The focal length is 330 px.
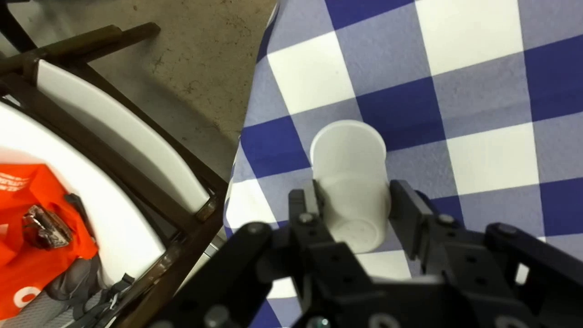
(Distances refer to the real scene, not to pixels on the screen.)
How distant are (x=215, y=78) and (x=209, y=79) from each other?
0.024m

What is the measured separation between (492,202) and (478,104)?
69mm

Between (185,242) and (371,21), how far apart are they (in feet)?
1.874

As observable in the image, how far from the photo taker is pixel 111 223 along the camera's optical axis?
607mm

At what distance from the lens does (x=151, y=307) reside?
22.32 inches

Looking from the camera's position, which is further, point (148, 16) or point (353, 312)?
point (148, 16)

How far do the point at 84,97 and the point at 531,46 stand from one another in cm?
77.0

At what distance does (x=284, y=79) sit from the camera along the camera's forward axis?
216 mm

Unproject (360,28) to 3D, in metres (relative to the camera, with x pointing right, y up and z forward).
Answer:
(0.039, 0.078, 0.190)

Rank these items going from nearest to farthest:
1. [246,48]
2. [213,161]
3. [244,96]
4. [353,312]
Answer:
[353,312] < [246,48] < [244,96] < [213,161]

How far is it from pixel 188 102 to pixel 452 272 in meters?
1.188

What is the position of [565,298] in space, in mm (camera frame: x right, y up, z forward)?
(80, -39, 98)

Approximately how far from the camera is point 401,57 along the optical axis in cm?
19.2

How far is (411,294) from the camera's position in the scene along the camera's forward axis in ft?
0.302

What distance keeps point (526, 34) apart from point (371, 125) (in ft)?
0.299

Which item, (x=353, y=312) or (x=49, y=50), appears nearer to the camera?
(x=353, y=312)

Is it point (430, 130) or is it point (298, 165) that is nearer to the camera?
point (430, 130)

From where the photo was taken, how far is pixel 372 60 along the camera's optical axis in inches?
7.74

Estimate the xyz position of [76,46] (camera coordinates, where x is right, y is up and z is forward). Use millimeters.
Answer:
(-496, 274, 769)

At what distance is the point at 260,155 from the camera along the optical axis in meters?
0.248

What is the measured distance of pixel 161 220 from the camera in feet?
2.333

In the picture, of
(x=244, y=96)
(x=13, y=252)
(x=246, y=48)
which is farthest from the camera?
(x=244, y=96)

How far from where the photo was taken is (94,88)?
694mm
